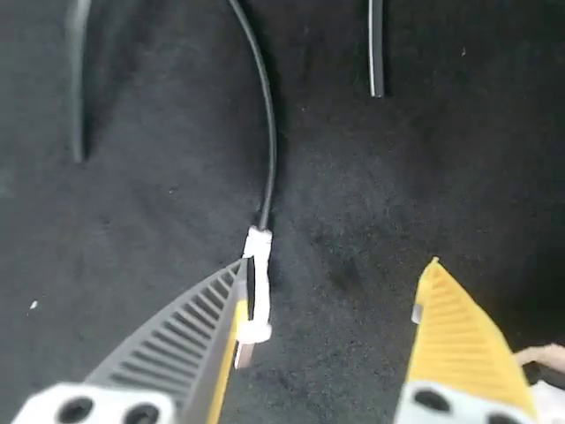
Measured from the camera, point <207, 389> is 9cm away.
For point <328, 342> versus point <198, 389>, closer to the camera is point <198, 389>.
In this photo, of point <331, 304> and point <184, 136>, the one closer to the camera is point <184, 136>.
